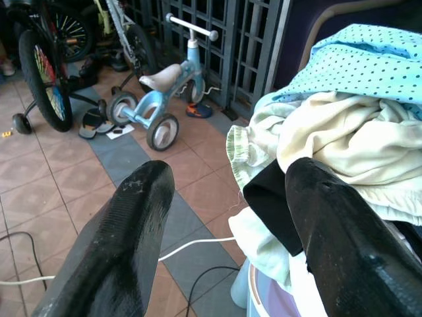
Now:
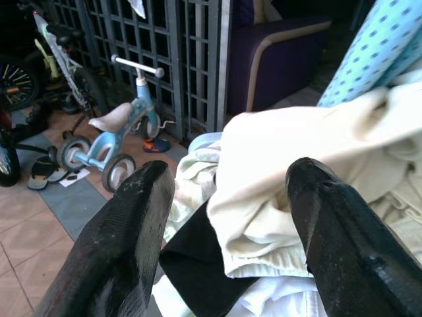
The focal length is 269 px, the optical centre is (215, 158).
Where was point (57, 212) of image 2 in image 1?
[103, 161]
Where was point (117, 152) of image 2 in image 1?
[163, 111]
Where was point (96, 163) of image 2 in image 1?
[142, 120]
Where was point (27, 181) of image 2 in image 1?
[78, 130]
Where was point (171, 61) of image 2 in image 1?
[226, 25]
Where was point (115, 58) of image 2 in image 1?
[170, 17]
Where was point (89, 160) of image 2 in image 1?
[135, 117]
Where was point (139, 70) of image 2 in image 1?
[192, 31]
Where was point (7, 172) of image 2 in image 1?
[62, 119]
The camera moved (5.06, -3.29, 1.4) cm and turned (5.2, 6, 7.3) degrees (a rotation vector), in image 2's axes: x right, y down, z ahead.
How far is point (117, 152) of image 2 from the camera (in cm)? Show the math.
In image 1: (163, 111)
Lens distortion: small
With the camera's turn undone = (163, 111) rotated by (-5.2, -6, -7.3) degrees = (130, 144)
Parallax in x = 130 - 117 = 13 px
Pixels from centre = 130 - 215 = -85 px
Depth = (focal length · move right - pixels from centre · move ahead) / parallax = (269 · 5.06 - (-85) · 1.4) / 13 = (1361.14 - (-119)) / 13 = 1480.14 / 13 = 113.9 cm
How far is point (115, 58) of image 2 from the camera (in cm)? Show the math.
In image 1: (170, 17)
Lens distortion: small
With the camera's turn undone = (170, 17) rotated by (-5.2, -6, -7.3) degrees = (127, 52)
Parallax in x = 127 - 115 = 12 px
Pixels from centre = 127 - 215 = -88 px
Depth = (focal length · move right - pixels from centre · move ahead) / parallax = (269 · 5.06 - (-88) · 1.4) / 12 = (1361.14 - (-123.2)) / 12 = 1484.34 / 12 = 123.7 cm
